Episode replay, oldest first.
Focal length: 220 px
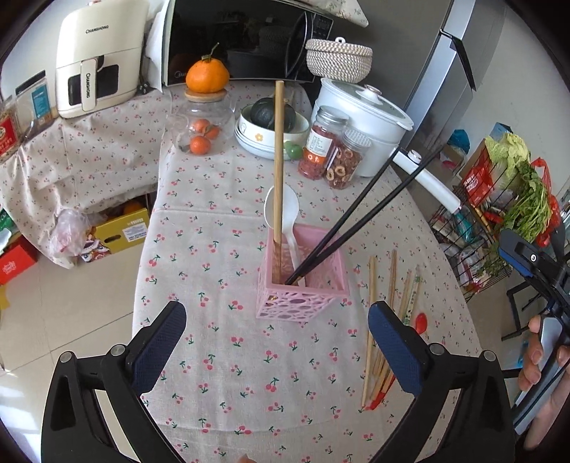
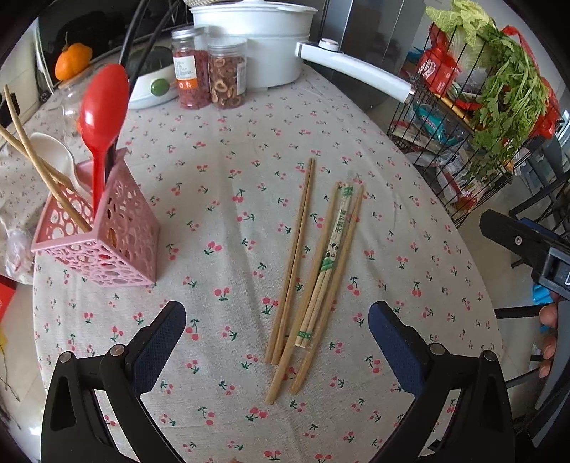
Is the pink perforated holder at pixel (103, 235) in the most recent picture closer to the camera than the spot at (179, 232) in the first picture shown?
yes
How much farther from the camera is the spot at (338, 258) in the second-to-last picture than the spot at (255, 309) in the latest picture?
1.3 inches
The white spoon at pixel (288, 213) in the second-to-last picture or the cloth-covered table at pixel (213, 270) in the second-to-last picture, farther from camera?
the cloth-covered table
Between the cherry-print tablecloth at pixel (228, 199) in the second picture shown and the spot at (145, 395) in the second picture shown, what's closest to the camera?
the spot at (145, 395) in the second picture shown
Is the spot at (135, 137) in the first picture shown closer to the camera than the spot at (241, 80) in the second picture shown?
no
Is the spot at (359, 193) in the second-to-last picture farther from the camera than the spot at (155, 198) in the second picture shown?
yes
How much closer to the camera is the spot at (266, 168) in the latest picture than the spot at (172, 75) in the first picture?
3.0 inches
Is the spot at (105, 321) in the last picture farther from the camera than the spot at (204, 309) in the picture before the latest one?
no
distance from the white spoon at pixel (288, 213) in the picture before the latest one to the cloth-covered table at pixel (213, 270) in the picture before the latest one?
roughly 5.3 inches
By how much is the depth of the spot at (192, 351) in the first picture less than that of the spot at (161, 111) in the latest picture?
3.3 inches
